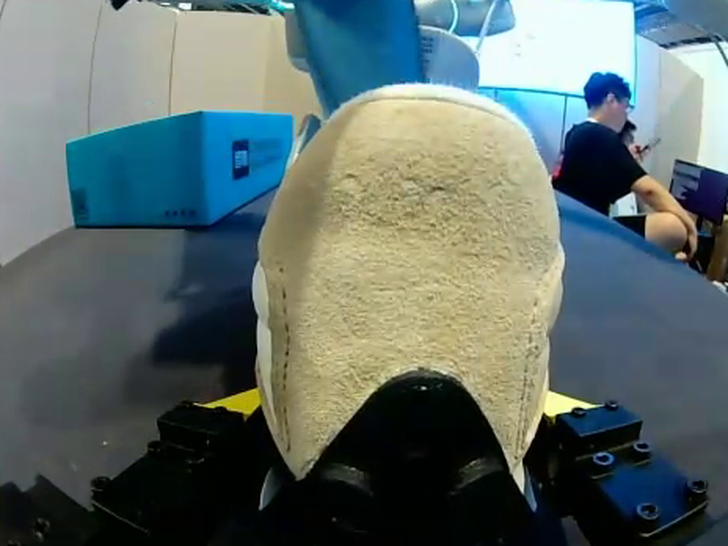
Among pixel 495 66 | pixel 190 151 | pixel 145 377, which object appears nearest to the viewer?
pixel 145 377

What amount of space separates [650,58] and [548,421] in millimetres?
2807

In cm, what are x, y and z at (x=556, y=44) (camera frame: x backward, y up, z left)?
(-127.1, 126.2, -101.7)

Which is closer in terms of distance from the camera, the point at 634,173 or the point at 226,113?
the point at 226,113

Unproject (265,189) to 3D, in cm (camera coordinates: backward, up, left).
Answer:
(-54.6, 14.3, 17.2)

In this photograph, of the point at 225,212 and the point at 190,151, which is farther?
the point at 225,212

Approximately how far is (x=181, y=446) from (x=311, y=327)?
1.96 inches

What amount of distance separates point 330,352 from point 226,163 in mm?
404

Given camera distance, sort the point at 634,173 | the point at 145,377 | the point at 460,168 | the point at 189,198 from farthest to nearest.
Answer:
the point at 634,173
the point at 189,198
the point at 145,377
the point at 460,168

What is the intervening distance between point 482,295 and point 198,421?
80 millimetres

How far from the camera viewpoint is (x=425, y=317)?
67 mm

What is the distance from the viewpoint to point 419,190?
0.214 ft

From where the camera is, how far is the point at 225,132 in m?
0.376

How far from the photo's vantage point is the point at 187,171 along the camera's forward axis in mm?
344

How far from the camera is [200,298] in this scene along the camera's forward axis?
22.6 cm

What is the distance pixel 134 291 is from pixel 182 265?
2.26 inches

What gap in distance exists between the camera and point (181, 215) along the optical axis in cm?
36.9

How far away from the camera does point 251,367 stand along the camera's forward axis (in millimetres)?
164

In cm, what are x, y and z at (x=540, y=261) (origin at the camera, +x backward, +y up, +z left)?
(-7.0, 0.3, -4.1)

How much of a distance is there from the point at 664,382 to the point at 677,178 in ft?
8.766

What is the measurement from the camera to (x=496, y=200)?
65 millimetres

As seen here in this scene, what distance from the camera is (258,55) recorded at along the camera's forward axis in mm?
2201

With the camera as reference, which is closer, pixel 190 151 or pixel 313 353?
pixel 313 353
